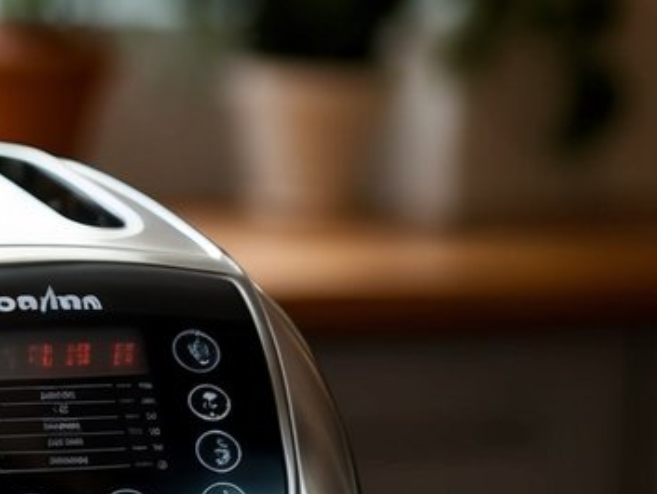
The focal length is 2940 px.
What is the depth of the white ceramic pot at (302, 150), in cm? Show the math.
Endpoints: (300, 61), (300, 223)
Real size ≈ 17.2 cm
Size in the image = 223 - 61 = 162 px
Depth = focal length · real size / size in the image = 2940 · 17.2 / 162 = 312.1 cm
